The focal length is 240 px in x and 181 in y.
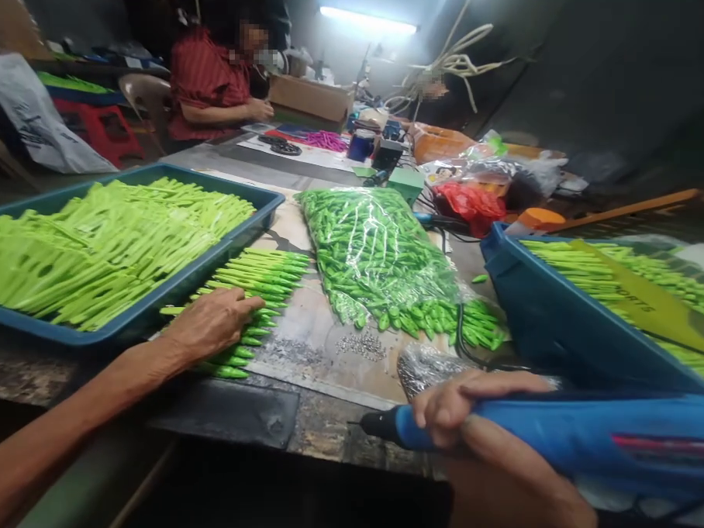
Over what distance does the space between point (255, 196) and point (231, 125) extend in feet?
3.119

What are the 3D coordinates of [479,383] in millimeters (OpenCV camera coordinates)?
(70, 89, 145)

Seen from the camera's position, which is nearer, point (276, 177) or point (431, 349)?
point (431, 349)

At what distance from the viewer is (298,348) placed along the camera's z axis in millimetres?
299

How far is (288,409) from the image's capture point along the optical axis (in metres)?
0.235

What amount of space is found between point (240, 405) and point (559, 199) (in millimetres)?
2892

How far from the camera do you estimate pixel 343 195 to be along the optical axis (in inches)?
20.40

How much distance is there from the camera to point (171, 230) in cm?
31.5

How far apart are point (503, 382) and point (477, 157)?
3.426 feet

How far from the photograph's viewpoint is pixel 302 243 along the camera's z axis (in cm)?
48.5

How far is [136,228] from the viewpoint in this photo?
297 mm

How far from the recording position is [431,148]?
5.253 ft

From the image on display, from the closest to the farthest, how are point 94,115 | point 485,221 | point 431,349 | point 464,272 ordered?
1. point 431,349
2. point 464,272
3. point 485,221
4. point 94,115

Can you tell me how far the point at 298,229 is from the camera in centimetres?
52.0

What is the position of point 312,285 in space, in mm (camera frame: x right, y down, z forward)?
(-68, 47, 397)

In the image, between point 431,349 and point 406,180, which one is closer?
point 431,349

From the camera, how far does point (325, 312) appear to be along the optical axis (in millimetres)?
359

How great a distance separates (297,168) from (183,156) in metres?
0.349

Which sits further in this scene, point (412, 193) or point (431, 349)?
point (412, 193)

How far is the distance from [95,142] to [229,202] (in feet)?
6.582

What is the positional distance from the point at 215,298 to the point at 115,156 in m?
2.233

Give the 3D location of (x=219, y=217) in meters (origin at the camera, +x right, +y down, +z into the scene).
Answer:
(-0.233, -0.107, 0.402)

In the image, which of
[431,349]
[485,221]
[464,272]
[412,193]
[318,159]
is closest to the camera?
[431,349]
